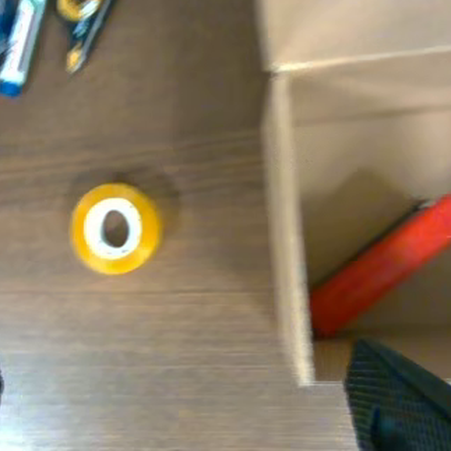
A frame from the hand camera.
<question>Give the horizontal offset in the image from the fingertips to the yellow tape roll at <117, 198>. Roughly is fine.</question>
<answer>Left 39 mm</answer>
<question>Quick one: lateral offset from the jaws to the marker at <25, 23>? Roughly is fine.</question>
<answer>Left 105 mm</answer>
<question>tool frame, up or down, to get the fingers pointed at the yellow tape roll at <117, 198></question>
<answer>Down</answer>
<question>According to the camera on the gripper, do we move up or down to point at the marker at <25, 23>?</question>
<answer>Up</answer>
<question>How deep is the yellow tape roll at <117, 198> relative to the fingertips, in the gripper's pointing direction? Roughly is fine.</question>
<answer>187 mm</answer>
